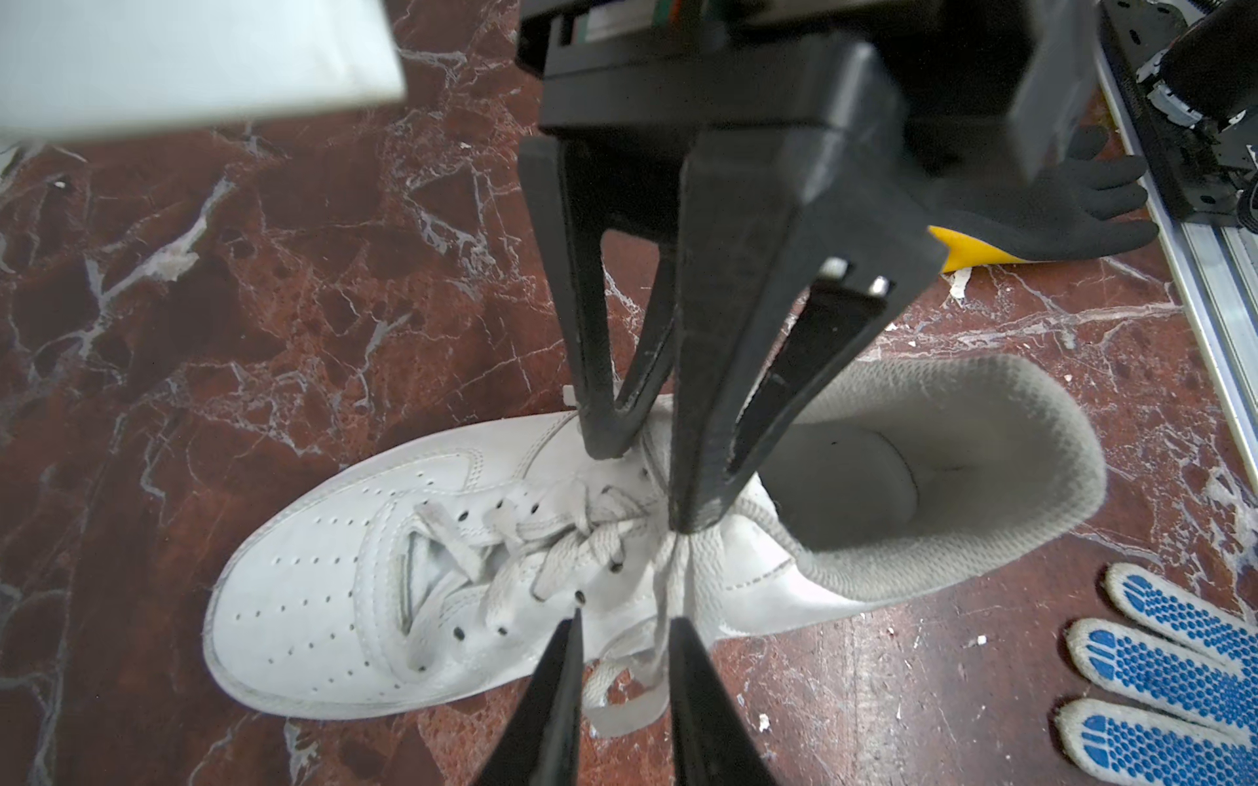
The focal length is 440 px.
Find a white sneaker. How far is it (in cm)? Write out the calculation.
Position in the image: (395, 596)
Endpoints: (204, 635), (1103, 489)
Apparent span = √((1103 − 204)² + (635 − 489)²) = 911 px
Physical span ≈ 26.9 cm
Distance from the camera = focal length × physical span / apparent span = 440 × 26.9 / 911 = 13.0 cm
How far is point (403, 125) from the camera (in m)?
0.28
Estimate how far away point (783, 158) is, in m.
0.06
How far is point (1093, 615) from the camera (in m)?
0.22
